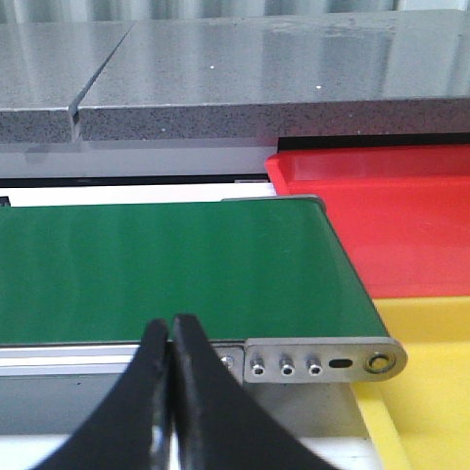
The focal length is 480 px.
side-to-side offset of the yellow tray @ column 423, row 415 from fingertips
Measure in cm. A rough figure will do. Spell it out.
right by fifteen centimetres
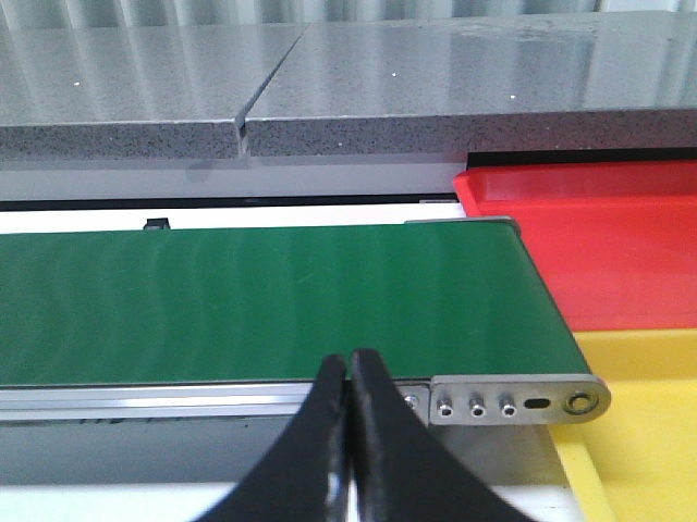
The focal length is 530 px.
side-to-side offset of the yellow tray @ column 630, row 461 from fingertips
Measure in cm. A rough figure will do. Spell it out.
right by fifteen centimetres
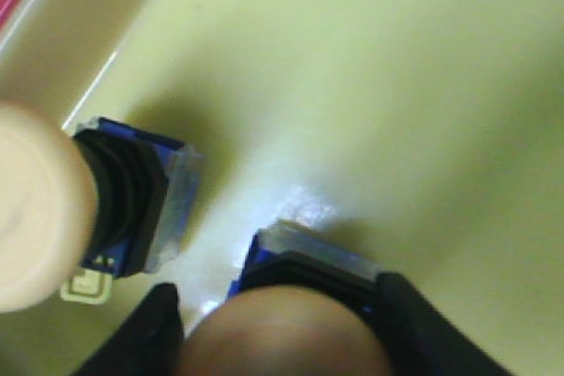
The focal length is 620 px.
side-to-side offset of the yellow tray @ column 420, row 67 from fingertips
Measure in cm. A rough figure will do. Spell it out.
right by four centimetres
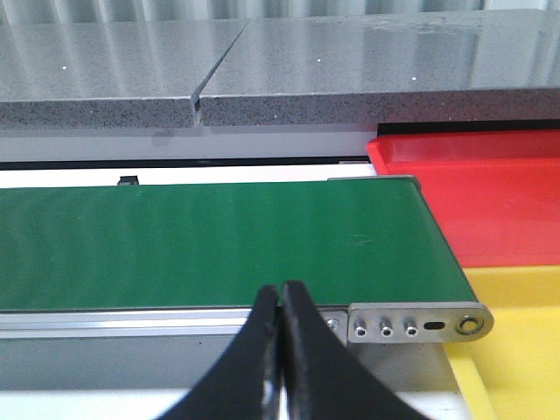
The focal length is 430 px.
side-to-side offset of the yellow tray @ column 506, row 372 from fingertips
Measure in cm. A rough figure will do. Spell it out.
right by fifteen centimetres
